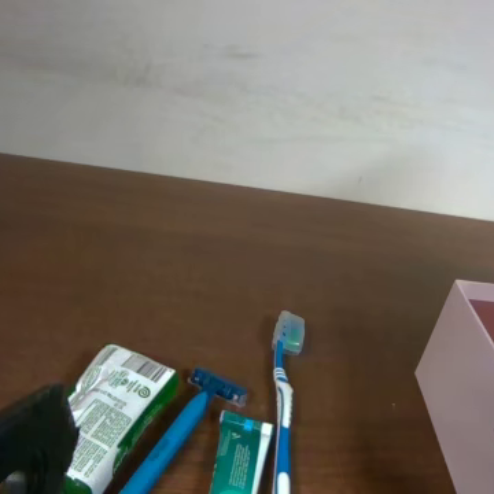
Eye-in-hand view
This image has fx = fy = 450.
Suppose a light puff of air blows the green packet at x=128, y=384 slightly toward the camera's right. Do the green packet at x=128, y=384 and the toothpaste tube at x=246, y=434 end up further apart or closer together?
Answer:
closer together
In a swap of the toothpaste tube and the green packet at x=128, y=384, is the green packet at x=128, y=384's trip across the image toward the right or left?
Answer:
right
